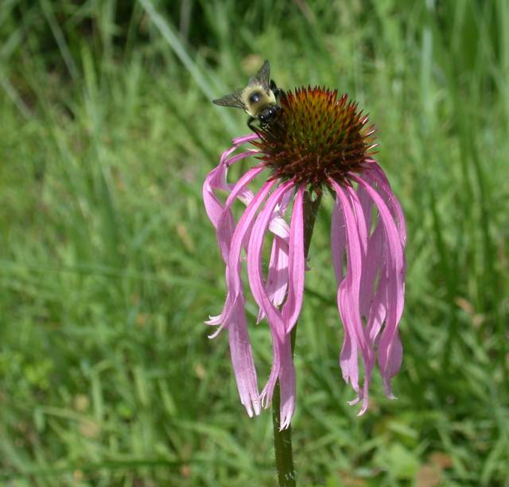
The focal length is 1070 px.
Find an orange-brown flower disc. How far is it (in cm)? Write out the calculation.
Location: (316, 138)
Edge pixels: (252, 142), (373, 131)
Span in pixels = sqrt((373 - 252)^2 + (142 - 131)^2) = 121 px
True span: about 2.9 cm
Distance = focal length * true span / span in pixels = 1070 * 2.9 / 121 = 25.6 cm
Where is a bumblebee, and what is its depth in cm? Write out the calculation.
Location: (257, 99)
Edge pixels: (221, 106), (276, 85)
Span in pixels = sqrt((276 - 221)^2 + (106 - 85)^2) = 59 px
True span: about 1.4 cm
Distance = focal length * true span / span in pixels = 1070 * 1.4 / 59 = 25.4 cm
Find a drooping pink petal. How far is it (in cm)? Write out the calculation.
Location: (353, 284)
Edge pixels: (347, 187), (363, 413)
Span in pixels = sqrt((363 - 347)^2 + (413 - 187)^2) = 227 px
True span: about 4.9 cm
Distance = focal length * true span / span in pixels = 1070 * 4.9 / 227 = 23.1 cm
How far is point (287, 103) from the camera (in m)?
0.262
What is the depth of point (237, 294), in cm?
22.7
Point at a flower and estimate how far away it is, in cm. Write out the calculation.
Location: (355, 243)
Edge pixels: (289, 424), (303, 87)
Span in pixels = sqrt((303 - 289)^2 + (424 - 87)^2) = 337 px
True span: about 7.6 cm
Distance = focal length * true span / span in pixels = 1070 * 7.6 / 337 = 24.1 cm
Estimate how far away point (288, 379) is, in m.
0.227
